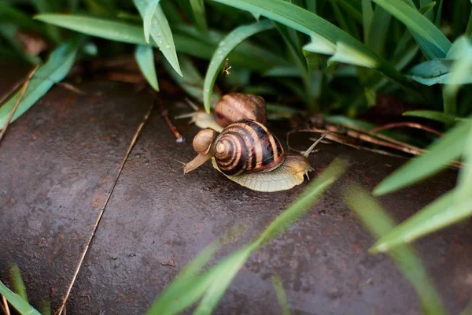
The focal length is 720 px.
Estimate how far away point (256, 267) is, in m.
0.31
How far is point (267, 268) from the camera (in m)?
0.31
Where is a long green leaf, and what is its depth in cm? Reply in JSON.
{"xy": [182, 40], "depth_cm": 39.8}
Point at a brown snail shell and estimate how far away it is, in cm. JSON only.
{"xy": [247, 149], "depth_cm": 33.1}
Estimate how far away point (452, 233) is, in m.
0.30
